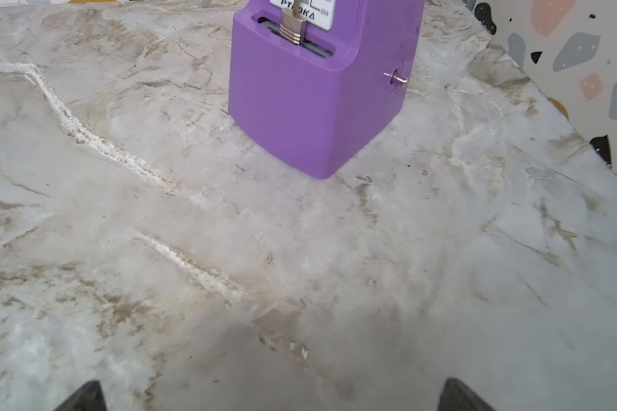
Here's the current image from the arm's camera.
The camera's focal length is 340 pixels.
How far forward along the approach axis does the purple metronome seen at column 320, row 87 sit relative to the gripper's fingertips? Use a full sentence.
Depth-wise, along the approach, the purple metronome seen at column 320, row 87 lies in front of the fingers by 0.118 m.
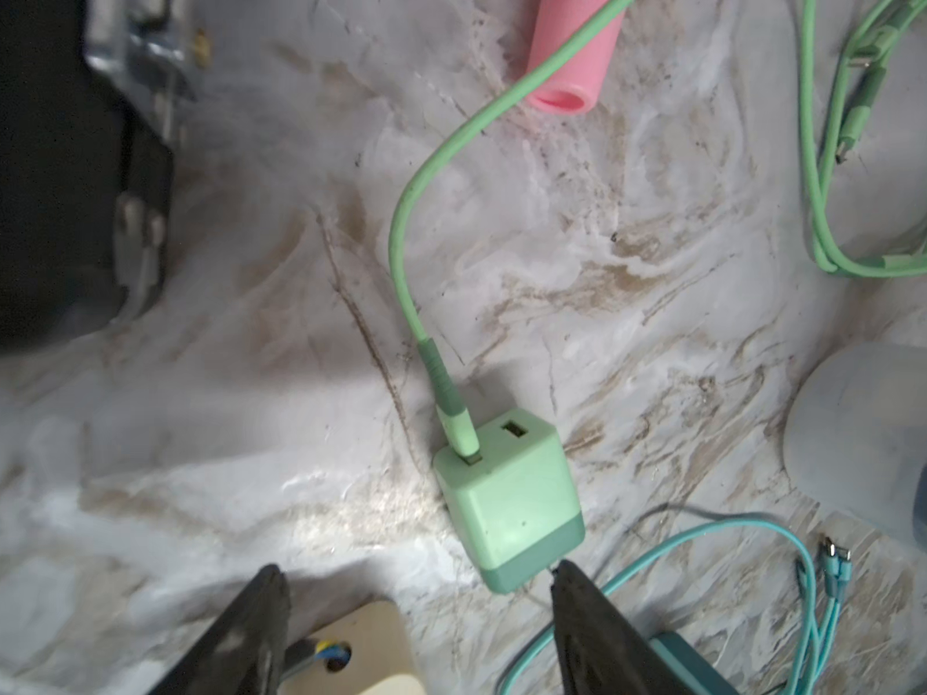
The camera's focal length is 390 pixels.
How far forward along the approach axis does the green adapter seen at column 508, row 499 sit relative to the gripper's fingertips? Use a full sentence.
Depth-wise, along the approach, the green adapter seen at column 508, row 499 lies in front of the fingers by 0.032 m.
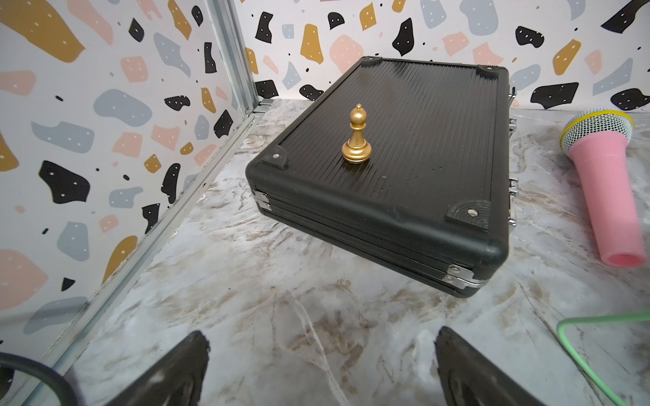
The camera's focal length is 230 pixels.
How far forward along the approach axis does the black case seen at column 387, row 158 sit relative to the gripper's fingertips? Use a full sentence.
Depth-wise, along the approach, the black case seen at column 387, row 158 lies in front of the fingers by 0.130 m.
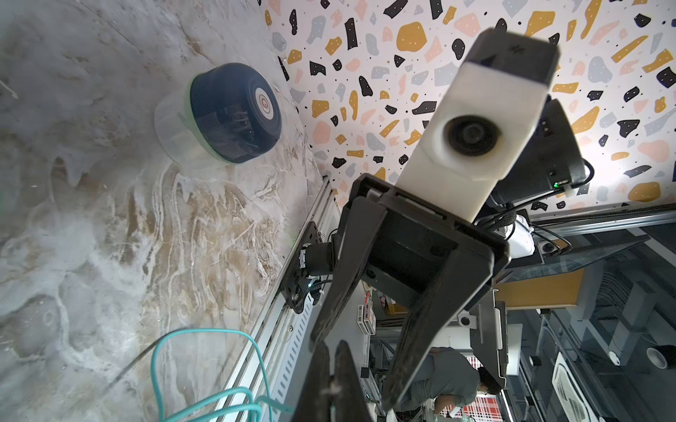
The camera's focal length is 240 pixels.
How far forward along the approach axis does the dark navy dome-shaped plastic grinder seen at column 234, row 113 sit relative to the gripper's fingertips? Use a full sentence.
Depth-wise, along the approach, the dark navy dome-shaped plastic grinder seen at column 234, row 113 lies in front of the fingers by 0.174 m.
